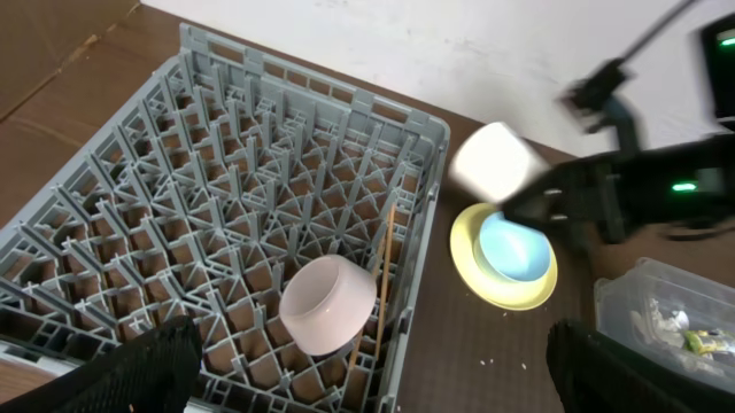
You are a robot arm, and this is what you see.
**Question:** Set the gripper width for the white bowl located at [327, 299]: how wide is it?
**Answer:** Looks like 10.8 cm.

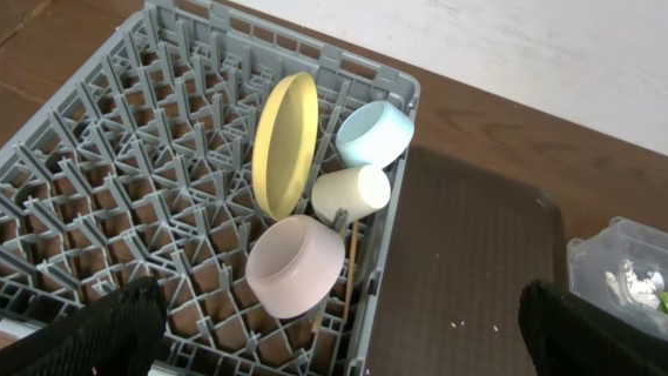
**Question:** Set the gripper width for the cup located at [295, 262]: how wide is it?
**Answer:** Looks like 10.7 cm.

